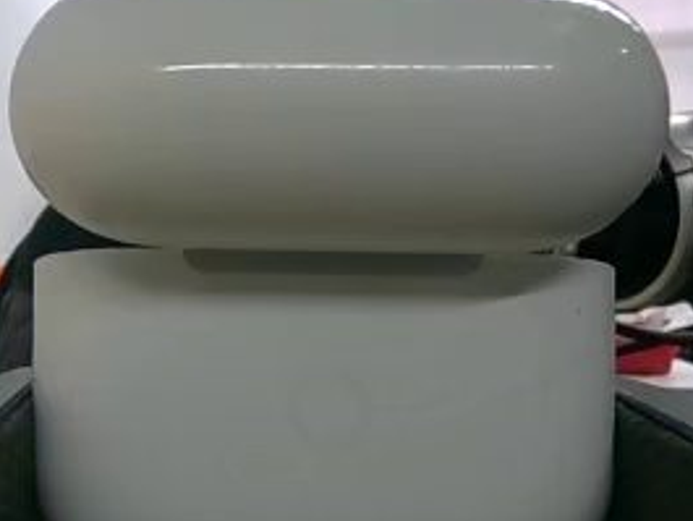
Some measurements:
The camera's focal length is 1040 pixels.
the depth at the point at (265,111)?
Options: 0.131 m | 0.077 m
0.077 m
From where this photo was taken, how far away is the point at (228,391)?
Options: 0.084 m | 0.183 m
0.084 m
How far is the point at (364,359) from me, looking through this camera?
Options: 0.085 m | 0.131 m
0.085 m
